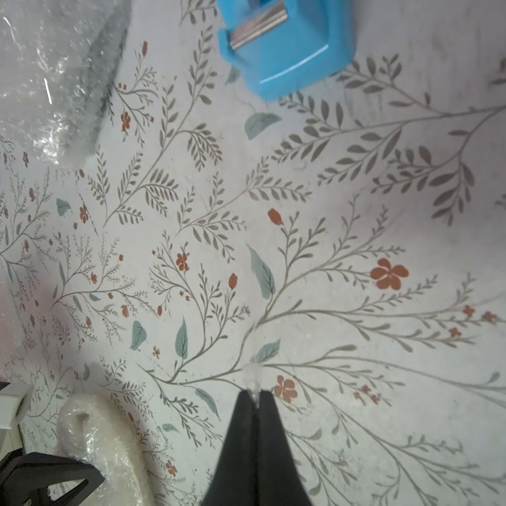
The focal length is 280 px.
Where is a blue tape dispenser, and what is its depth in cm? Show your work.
Pixel: (288, 41)
Edges: (220, 50), (354, 50)
Span in pixels = 354 - 220 = 134 px
Actual span: about 5.7 cm
Distance = focal length * actual span / span in pixels = 280 * 5.7 / 134 = 11.9 cm
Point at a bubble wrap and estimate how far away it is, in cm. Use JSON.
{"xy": [24, 60], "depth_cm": 18.7}
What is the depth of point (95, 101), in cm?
21.5
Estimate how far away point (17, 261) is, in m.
0.41
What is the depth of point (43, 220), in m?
0.34
